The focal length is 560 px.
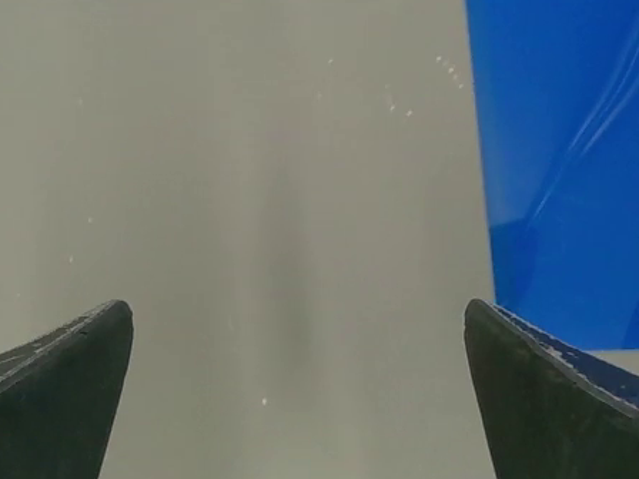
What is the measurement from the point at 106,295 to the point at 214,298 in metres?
0.068

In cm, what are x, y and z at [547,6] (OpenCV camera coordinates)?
(16.8, -17.2, 41.1)

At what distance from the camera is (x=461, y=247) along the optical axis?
0.359 metres

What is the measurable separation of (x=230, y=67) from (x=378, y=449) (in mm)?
272

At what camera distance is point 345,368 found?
0.338 m

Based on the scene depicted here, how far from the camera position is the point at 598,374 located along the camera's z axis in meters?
0.096

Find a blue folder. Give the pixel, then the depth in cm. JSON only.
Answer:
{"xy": [611, 116], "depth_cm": 38.5}

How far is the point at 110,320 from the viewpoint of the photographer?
13.2 cm

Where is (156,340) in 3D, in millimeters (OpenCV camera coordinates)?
(-100, 62, 341)

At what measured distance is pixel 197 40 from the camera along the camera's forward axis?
0.401 m

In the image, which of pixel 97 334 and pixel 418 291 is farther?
pixel 418 291

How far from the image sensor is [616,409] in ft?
0.264

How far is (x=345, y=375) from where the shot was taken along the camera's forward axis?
1.105 feet

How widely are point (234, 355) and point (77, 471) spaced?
0.747ft

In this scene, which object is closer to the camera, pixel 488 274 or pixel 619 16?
pixel 488 274

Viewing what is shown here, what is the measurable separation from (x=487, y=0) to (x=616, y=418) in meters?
0.398

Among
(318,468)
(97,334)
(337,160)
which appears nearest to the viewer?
(97,334)

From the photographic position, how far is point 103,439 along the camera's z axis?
128 mm
